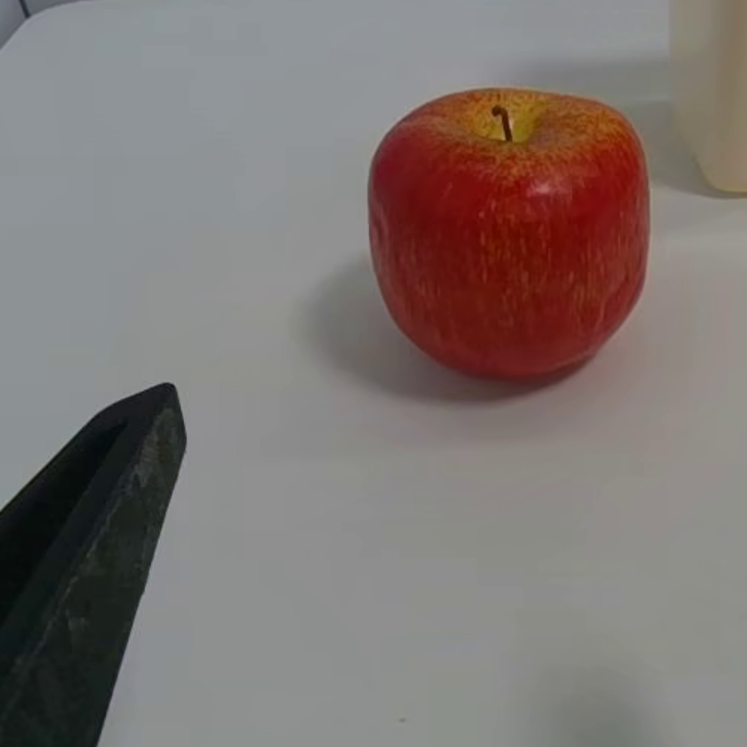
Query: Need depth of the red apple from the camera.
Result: 22.7cm
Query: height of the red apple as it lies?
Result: 6.9cm
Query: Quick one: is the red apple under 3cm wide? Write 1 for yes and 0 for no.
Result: 0
